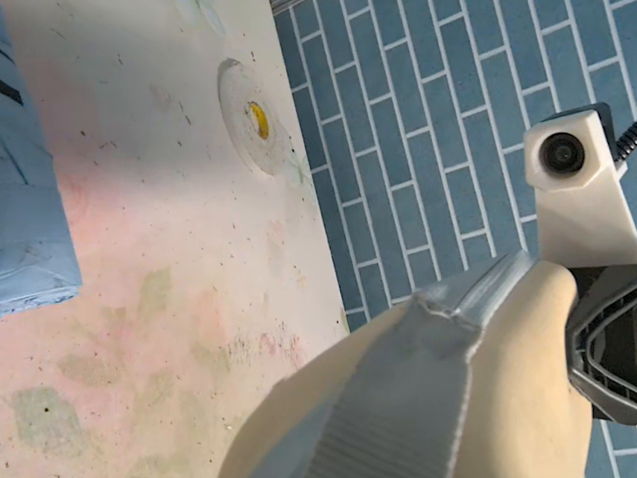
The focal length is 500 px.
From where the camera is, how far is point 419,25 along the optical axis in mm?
719

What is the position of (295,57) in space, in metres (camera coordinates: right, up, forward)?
(-0.036, 0.264, 0.788)

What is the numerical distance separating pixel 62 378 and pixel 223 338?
158 millimetres

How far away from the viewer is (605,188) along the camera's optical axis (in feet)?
0.756

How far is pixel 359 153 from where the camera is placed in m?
0.761

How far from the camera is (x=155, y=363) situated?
0.353m

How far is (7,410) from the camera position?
0.834 feet

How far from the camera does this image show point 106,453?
0.984ft

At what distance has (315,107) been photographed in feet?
2.562

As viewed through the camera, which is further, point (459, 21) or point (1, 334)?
point (459, 21)

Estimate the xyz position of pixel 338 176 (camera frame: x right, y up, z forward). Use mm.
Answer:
(31, 88, 774)

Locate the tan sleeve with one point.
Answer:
[506, 424]

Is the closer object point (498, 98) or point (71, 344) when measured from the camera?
point (71, 344)

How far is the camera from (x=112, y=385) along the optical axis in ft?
1.037

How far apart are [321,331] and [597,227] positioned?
422mm

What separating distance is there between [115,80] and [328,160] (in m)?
0.427

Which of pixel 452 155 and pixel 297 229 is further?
pixel 452 155

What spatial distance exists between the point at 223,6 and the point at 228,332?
0.362 metres
